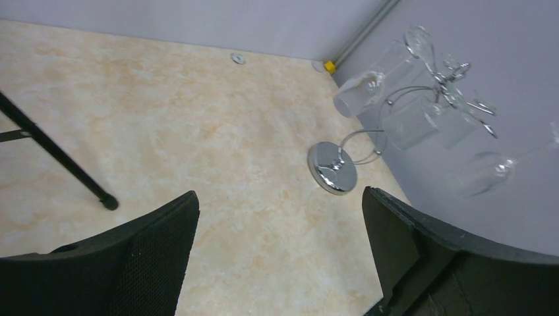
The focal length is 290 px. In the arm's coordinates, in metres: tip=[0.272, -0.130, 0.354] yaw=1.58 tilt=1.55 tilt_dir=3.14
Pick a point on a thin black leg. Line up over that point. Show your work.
Thin black leg: pixel (107, 201)
Spot straight below the gripper: (155, 308)
Gap right in the image ≈ -0.102 m
Gap up in the image ≈ 0.120 m
Image right, in the arm's axes = (cos(yaw), sin(yaw)) = (cos(1.58), sin(1.58)) = (-0.009, 1.000)
Image up, in the arm's axes = (-sin(yaw), cos(yaw)) = (-1.000, -0.009)
Move = gap right · image right + gap up · image up = -0.102 · (-0.009, 1.000) + 0.120 · (-1.000, -0.009) = (-0.119, -0.103) m
Target = tip + move = (0.272, -0.130) + (-0.119, -0.103) = (0.153, -0.233) m
Distance to move = √((-0.119)² + (-0.103)²) = 0.157 m
Lined up before moving (within 0.02 m)? 0.157 ≥ 0.02, so no
